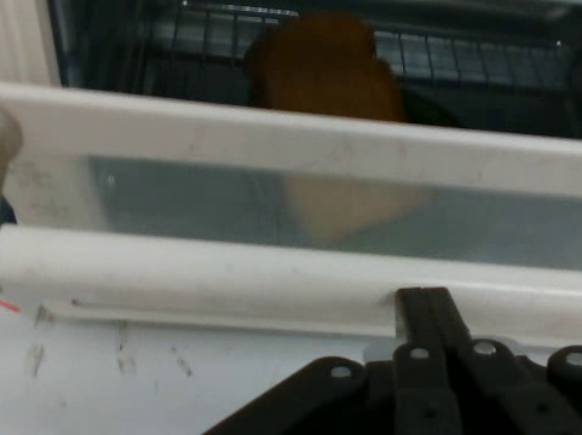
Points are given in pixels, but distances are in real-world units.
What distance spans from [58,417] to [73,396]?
0.015 metres

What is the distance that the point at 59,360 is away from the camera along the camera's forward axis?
482 millimetres

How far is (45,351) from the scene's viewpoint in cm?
48.5

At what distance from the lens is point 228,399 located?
47.5 centimetres

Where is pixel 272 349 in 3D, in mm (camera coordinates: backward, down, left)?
(-503, 92, 13)

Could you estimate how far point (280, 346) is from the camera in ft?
1.659

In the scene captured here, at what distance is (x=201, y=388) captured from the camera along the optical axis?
0.478 metres

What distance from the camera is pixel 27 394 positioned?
1.526 feet

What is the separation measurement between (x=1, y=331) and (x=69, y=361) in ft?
0.166

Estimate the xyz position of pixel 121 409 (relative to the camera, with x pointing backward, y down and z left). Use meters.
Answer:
(-0.464, 0.122, 0.107)

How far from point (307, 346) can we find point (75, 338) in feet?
0.513

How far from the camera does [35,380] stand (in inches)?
18.56

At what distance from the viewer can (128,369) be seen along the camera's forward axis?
19.00 inches

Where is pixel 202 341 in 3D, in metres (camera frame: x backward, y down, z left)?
(-0.501, 0.085, 0.061)

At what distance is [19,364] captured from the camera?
47.7 cm
